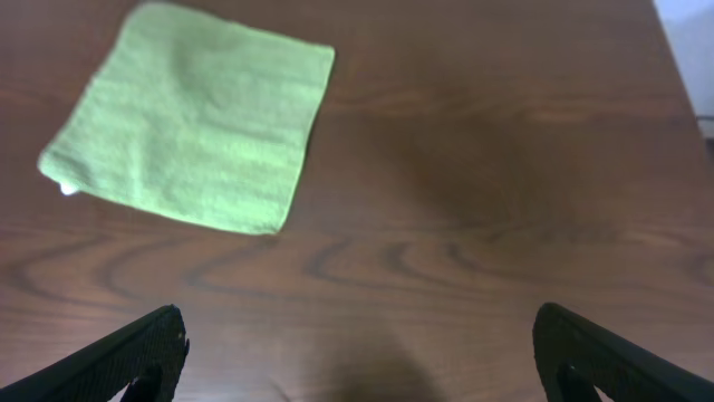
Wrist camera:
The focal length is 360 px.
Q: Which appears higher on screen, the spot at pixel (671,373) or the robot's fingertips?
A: the robot's fingertips
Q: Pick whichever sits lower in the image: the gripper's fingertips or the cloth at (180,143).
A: the gripper's fingertips
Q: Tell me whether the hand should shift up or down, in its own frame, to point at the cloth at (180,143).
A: down
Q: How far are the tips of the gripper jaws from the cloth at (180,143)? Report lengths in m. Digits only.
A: 0.441
